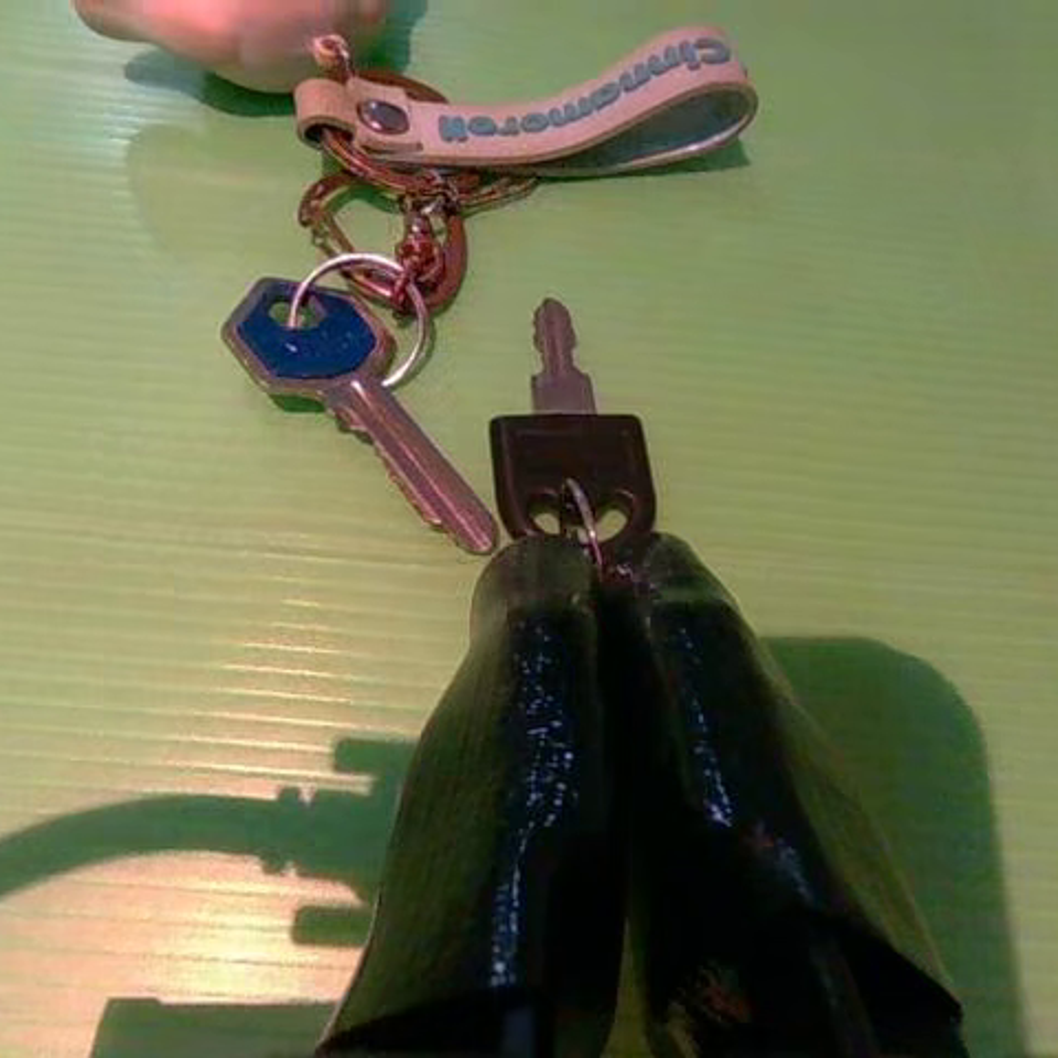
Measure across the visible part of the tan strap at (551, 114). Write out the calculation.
Real size ≈ 6.2 cm
Endpoints: (353, 142), (755, 87)
Size in the image = √((755 - 353)² + (142 - 87)²) = 406 px
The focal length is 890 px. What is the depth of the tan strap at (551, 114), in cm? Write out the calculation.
Depth = focal length · real size / size in the image = 890 · 6.2 / 406 = 13.6 cm
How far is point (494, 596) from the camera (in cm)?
9.7
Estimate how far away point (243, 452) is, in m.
0.12
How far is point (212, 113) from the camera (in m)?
0.15
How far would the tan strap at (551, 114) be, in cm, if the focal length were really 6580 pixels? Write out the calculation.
Depth = focal length · real size / size in the image = 6580 · 6.2 / 406 = 100.5 cm
